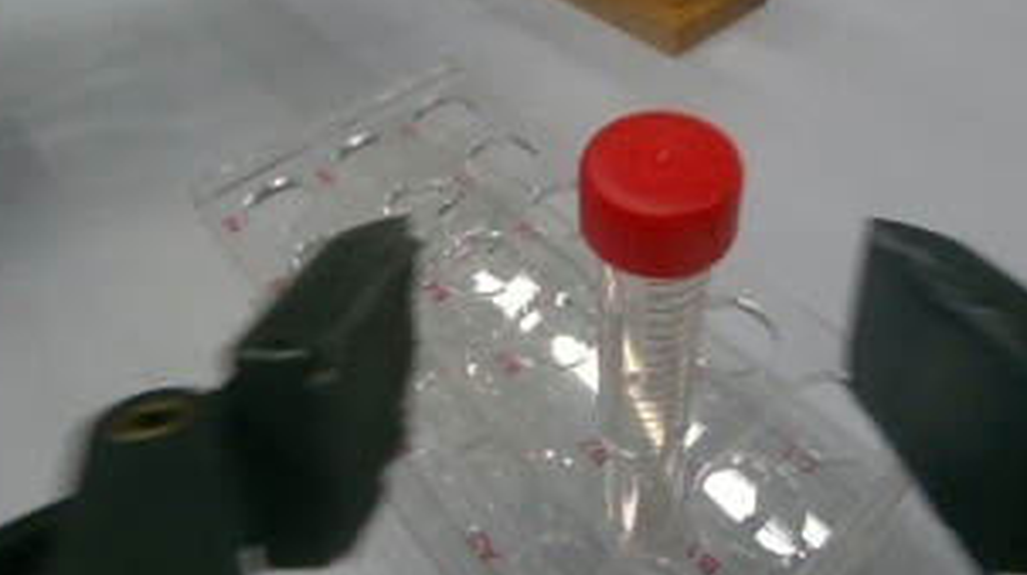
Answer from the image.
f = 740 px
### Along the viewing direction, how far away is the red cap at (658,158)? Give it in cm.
Its depth is about 9.4cm.

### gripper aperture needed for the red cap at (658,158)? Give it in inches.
It measures about 0.8in.

